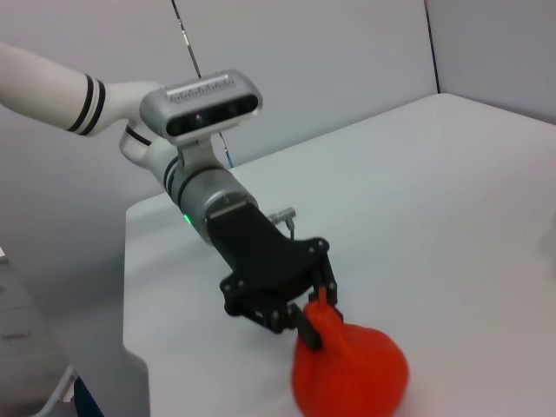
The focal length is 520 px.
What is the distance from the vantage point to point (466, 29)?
815 millimetres

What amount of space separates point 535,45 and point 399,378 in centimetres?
54.0

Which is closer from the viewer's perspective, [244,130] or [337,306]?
[337,306]

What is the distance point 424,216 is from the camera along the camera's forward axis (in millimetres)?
588

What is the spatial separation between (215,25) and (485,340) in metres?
0.619

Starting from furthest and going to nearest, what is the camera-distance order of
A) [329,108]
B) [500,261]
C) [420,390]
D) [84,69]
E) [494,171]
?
[329,108], [84,69], [494,171], [500,261], [420,390]

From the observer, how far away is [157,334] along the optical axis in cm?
53.1

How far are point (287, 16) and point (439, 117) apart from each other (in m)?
0.290

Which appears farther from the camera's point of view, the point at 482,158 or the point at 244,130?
the point at 244,130

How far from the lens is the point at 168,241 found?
71.3 centimetres

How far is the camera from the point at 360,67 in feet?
2.953

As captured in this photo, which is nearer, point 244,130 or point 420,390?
point 420,390

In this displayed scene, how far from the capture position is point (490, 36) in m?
0.770

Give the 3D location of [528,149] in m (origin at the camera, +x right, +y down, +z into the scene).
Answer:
(0.305, -0.074, 0.661)

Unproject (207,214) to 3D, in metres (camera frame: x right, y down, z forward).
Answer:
(-0.066, 0.004, 0.456)

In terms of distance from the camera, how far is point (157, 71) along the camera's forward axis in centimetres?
81.5

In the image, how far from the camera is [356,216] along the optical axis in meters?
0.631

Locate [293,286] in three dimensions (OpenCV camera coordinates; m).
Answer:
(0.007, 0.057, 0.392)

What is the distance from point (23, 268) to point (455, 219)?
69.2 cm

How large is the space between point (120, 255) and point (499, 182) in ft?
2.032

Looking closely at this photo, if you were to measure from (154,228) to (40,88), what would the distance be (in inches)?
12.09

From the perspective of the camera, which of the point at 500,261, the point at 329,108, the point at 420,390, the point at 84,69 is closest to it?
the point at 420,390

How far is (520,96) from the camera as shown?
0.761 metres
